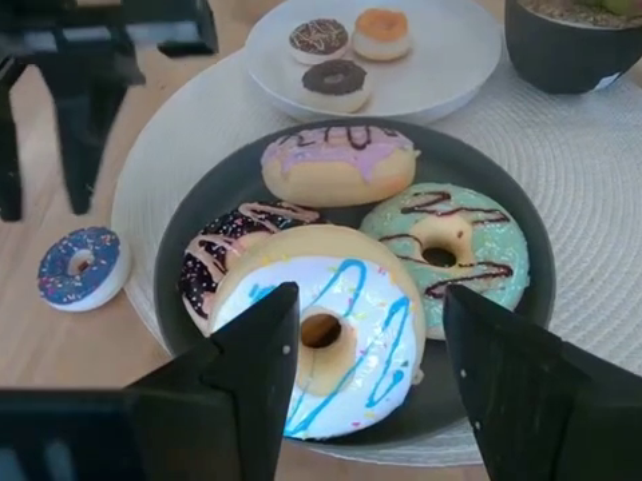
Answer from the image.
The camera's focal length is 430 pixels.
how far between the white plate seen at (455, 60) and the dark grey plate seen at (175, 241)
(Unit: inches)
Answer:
approx. 9.7 inches
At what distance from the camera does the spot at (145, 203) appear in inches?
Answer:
approx. 10.8 inches
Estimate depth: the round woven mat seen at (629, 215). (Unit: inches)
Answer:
approx. 9.3 inches
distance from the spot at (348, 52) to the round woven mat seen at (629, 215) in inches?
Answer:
approx. 8.9 inches
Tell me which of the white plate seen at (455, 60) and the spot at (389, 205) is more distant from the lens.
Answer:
the white plate seen at (455, 60)
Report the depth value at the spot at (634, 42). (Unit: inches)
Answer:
approx. 9.9 inches
